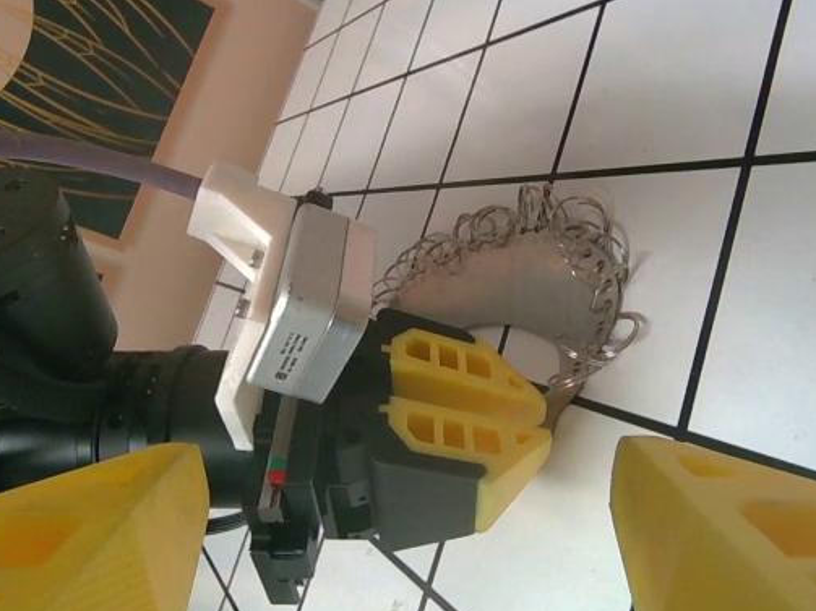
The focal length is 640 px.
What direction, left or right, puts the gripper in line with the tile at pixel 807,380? Right, as far as I can tell.
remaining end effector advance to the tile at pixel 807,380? 8.2 cm from the fingertips.
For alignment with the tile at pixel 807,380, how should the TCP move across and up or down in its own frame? Go 12.0 cm to the right and 5.0 cm down.
